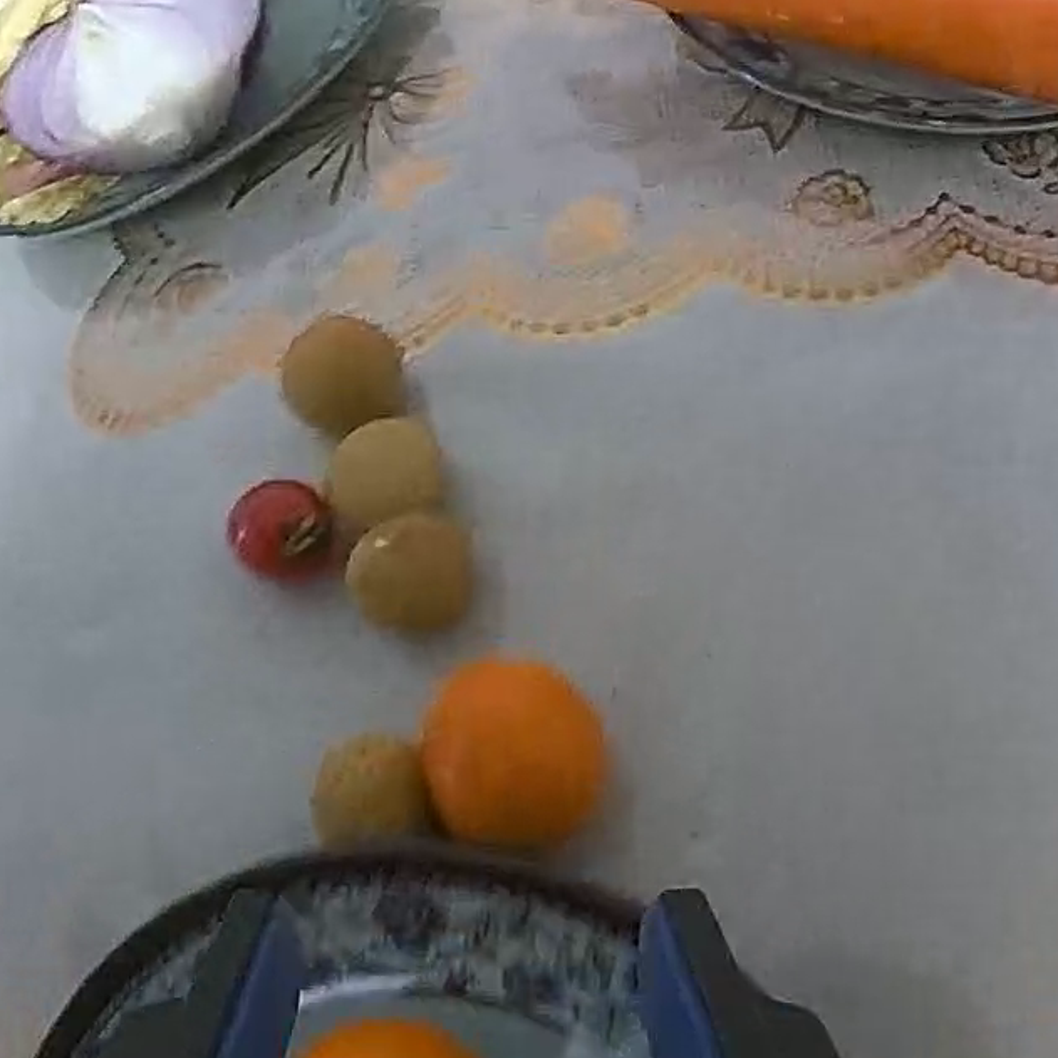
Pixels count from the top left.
If the tan longan is towed to the right on screen, is it being pulled toward the cut red onion?
[A] yes
[B] no
Answer:
B
If the cherry tomato at pixel [282, 530] were pushed to the right in the image, would it end up nearer the photo's centre?
[A] yes
[B] no
Answer:
A
In a top-to-bottom list of what's in the photo, would the tan longan be placed ahead of the cut red onion?
[A] no
[B] yes
Answer:
A
Which vertical edge of the frame is the closest one to the cut red onion, left or right?
[A] left
[B] right
Answer:
A
